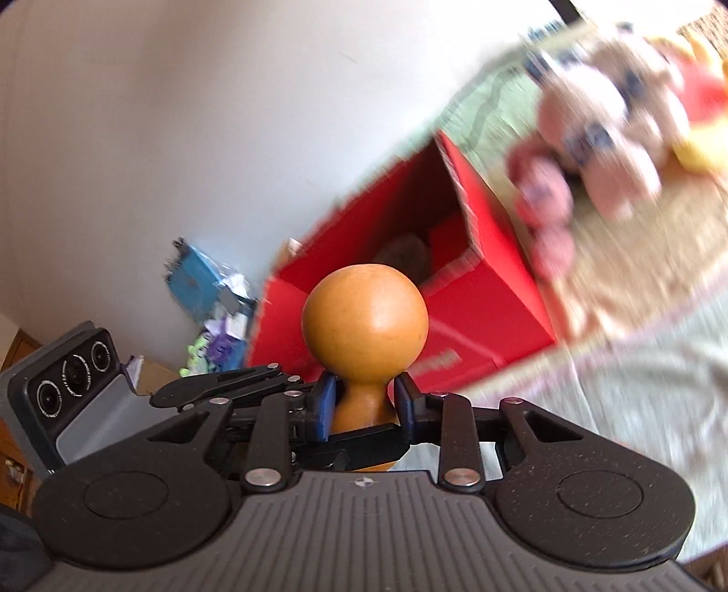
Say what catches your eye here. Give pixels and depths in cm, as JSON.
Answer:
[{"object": "red cardboard box", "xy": [482, 292], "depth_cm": 20.2}, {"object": "orange-brown gourd", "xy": [364, 319], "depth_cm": 12.2}]

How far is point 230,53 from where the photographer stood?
55.3 cm

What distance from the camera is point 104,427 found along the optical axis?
0.456 ft

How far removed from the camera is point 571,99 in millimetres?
183

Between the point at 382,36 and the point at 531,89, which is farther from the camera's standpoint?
the point at 382,36

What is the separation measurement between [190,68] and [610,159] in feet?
2.645

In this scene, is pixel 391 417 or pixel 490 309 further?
pixel 490 309

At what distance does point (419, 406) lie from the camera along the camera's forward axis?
101mm

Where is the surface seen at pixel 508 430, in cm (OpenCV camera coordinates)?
(3.7, 3.5, 7.7)

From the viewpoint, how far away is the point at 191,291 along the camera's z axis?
102.1cm

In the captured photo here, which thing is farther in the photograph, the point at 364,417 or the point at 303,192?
the point at 303,192

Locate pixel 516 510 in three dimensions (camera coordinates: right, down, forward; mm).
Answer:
(25, 36, 45)

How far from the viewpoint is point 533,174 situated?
0.232 meters

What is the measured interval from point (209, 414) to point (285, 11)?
2.435ft

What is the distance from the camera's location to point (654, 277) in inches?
7.75

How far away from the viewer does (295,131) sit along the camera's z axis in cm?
70.9

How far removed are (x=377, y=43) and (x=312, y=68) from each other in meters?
0.147

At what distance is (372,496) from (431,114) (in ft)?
2.519
